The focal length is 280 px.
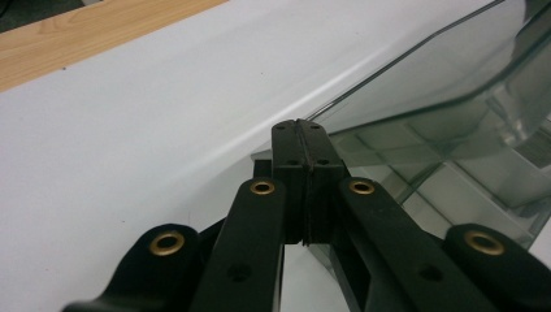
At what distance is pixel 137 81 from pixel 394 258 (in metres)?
0.249

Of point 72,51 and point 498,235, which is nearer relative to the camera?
point 498,235

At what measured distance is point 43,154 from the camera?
20.1 centimetres

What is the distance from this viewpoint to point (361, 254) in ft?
0.210

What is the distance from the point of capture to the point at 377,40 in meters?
0.299

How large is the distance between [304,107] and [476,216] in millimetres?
148

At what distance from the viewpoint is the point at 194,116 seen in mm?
229

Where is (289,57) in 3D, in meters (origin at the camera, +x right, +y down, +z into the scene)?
(0.013, -0.095, 0.272)

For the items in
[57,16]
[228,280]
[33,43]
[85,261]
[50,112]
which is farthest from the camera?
[57,16]

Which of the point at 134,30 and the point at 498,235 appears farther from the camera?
the point at 134,30

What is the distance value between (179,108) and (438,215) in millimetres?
217

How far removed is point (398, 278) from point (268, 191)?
0.126ft

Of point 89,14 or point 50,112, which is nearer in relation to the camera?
point 50,112

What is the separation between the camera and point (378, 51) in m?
0.291

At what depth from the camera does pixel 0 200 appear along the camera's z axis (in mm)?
183

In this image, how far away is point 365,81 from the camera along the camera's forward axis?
268 millimetres

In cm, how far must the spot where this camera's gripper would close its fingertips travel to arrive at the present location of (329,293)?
11.8

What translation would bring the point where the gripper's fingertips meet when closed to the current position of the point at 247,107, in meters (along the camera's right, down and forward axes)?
(-0.028, -0.037, 0.131)

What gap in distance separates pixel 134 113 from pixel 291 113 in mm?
128

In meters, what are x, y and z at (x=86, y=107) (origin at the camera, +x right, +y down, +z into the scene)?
(-0.151, -0.039, 0.223)

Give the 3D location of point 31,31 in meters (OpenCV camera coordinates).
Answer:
(-0.242, -0.124, 0.279)

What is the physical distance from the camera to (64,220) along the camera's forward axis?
0.595 ft

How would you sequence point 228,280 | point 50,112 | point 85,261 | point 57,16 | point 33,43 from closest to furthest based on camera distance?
point 228,280 → point 85,261 → point 50,112 → point 33,43 → point 57,16

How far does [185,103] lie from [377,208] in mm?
202

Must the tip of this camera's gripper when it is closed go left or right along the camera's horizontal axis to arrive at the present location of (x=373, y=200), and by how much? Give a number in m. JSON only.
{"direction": "right", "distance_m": 0.021}

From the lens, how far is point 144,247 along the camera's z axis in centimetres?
6.0

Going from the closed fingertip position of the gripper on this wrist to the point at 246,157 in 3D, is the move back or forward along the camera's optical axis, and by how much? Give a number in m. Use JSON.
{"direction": "forward", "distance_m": 0.109}
